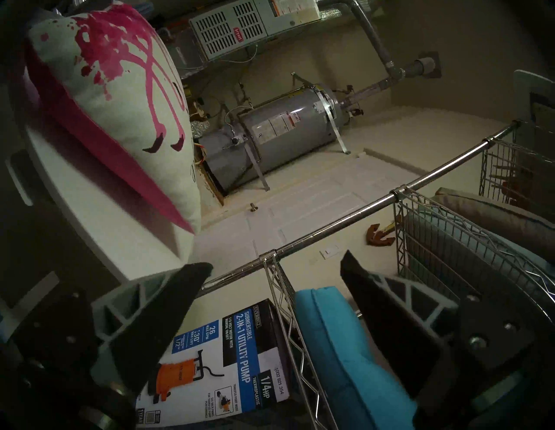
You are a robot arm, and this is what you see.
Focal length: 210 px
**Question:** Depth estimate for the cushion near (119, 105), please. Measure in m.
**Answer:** Looks like 0.246 meters.

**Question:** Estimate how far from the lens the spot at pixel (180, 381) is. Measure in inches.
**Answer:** Depth: 13.5 inches.

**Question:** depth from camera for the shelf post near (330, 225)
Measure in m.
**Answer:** I'd say 0.490 meters.

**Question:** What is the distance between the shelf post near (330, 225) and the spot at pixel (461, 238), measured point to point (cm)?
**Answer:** That's roughly 27.5 centimeters.

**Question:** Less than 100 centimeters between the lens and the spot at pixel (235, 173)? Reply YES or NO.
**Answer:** NO.

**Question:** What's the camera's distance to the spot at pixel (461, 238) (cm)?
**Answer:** Around 37.1 centimeters.

